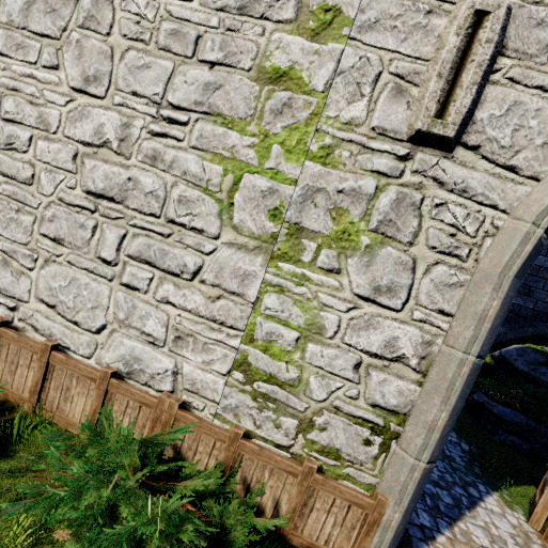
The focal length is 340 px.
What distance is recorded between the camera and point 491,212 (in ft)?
12.9

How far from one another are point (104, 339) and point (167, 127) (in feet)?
10.1

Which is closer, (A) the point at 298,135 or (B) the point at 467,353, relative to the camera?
(B) the point at 467,353

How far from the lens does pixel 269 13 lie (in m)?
4.41

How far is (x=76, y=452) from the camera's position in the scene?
3.24 m

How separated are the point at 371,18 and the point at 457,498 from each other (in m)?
8.37

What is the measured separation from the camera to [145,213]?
473 cm

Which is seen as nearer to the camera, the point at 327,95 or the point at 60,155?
the point at 327,95

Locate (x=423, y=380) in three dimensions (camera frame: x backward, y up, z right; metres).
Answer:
(-4.06, -1.29, 1.79)

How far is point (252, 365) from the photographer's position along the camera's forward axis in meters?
4.42

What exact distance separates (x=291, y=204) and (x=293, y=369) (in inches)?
81.8

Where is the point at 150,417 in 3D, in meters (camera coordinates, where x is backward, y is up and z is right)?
(-4.53, -1.98, -1.71)

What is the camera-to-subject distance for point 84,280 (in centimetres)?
491

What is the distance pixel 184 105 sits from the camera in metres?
4.62

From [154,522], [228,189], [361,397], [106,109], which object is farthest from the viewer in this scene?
[106,109]

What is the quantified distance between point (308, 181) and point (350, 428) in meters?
3.13

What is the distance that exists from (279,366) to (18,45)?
5.87 m

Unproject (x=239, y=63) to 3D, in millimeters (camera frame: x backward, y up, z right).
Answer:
(-4476, 2608, -434)

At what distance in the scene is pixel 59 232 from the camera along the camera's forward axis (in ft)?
16.3

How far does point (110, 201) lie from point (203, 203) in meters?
1.39

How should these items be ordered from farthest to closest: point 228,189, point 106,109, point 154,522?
point 106,109
point 228,189
point 154,522

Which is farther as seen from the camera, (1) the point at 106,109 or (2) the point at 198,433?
(1) the point at 106,109

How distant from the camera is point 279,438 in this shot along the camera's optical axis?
14.3 ft
